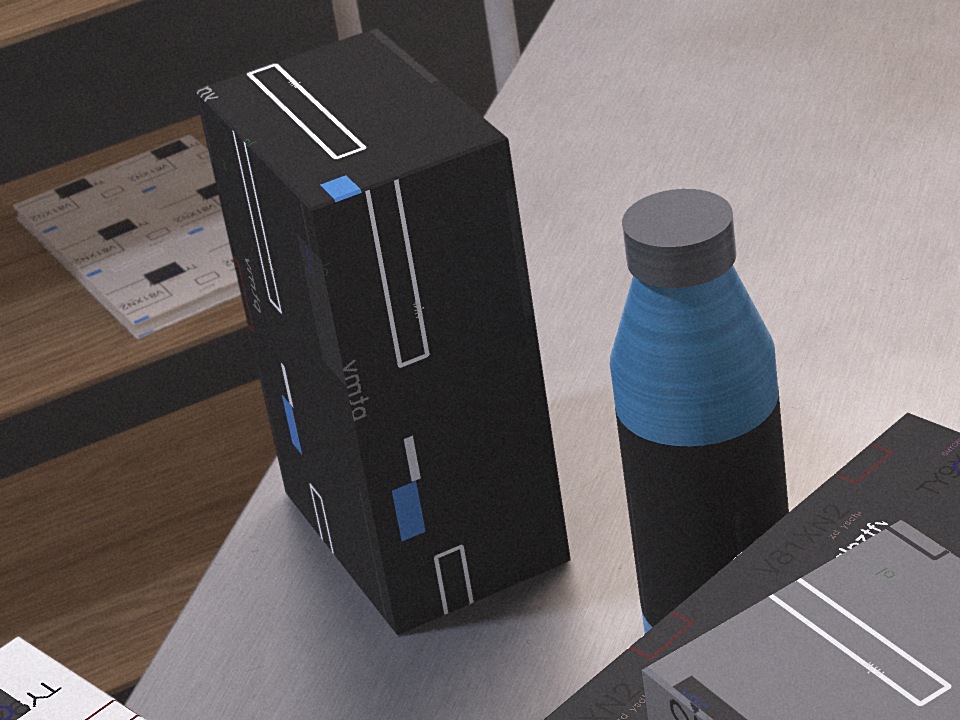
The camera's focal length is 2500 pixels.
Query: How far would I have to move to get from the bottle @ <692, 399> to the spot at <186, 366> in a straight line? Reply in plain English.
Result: The direct distance between the bottle @ <692, 399> and the spot at <186, 366> works out to 1550 millimeters.
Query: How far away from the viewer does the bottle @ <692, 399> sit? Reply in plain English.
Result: Looking through the camera, the bottle @ <692, 399> is about 680 millimeters away.
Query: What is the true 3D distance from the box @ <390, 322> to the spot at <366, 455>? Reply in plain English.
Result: The direct distance between the box @ <390, 322> and the spot at <366, 455> works out to 44 millimeters.
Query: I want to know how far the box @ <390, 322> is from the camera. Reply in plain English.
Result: In this image, the depth of the box @ <390, 322> is roughly 719 millimeters.
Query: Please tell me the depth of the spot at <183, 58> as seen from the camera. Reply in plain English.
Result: Seen from the camera, the spot at <183, 58> lies at a depth of 2704 millimeters.
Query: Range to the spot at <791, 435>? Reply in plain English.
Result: In this image, the depth of the spot at <791, 435> is roughly 834 millimeters.
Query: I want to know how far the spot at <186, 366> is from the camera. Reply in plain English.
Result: Along the camera's viewing axis, the spot at <186, 366> is 2197 millimeters out.
